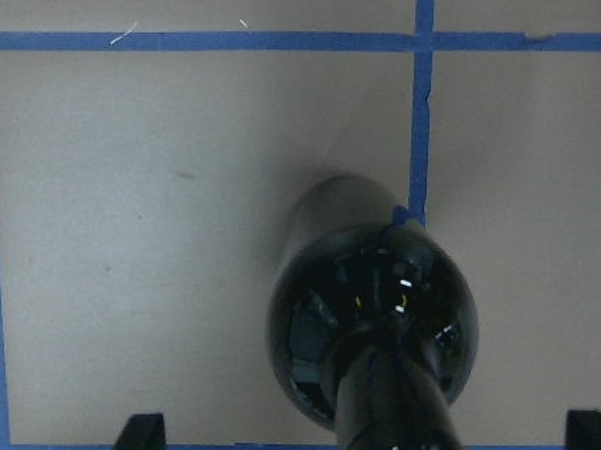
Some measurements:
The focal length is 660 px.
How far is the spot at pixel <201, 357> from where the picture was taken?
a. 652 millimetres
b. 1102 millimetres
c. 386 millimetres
c.
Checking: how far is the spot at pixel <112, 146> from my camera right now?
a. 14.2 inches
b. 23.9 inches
a.
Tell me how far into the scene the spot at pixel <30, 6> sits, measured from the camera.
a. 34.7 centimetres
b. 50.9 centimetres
a.
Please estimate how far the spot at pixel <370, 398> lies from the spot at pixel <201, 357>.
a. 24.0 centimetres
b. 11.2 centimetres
a.
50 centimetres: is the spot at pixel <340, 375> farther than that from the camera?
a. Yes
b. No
b.
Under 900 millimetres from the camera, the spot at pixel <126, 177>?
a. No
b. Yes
b.
